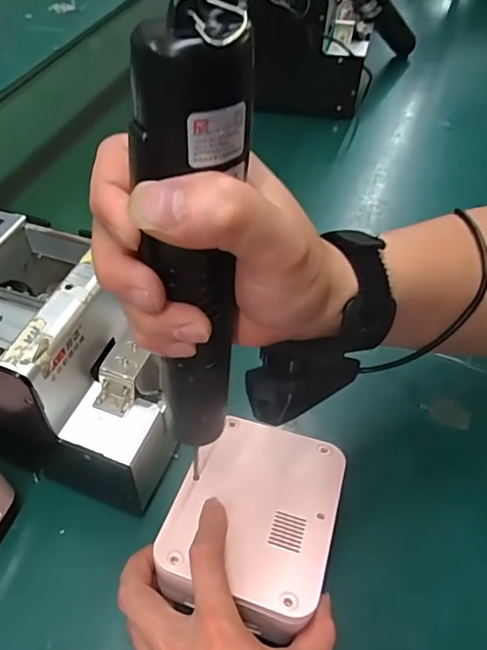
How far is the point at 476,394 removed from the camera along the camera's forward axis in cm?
43.4

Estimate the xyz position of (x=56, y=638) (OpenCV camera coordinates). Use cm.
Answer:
(-12.2, 20.4, 29.8)

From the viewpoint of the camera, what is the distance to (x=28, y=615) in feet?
1.00

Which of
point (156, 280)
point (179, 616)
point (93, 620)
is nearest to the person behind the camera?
point (156, 280)

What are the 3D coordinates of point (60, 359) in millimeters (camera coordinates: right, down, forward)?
(-111, 21, 293)

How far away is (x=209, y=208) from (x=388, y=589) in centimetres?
32.1

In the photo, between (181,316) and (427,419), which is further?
(427,419)

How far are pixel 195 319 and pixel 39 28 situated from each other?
1.20 meters

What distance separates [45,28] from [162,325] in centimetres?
118.4

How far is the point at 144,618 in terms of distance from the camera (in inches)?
9.95

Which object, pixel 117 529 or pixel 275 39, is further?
pixel 275 39

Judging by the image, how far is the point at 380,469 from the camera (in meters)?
0.42

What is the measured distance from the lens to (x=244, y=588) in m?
0.27

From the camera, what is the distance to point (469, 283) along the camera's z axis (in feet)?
0.97

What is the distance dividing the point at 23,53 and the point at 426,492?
44.03 inches

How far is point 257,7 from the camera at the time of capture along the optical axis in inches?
26.86

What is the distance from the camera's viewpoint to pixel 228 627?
24.1 cm

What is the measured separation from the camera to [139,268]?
19.1 cm

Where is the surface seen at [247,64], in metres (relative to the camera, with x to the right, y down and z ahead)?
(0.000, -0.078, 0.164)

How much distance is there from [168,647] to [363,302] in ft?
0.65

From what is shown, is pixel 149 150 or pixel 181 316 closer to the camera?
pixel 149 150

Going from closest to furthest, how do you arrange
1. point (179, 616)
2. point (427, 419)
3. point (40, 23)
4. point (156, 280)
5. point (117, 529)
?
point (156, 280) → point (179, 616) → point (117, 529) → point (427, 419) → point (40, 23)

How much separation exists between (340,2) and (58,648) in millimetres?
846
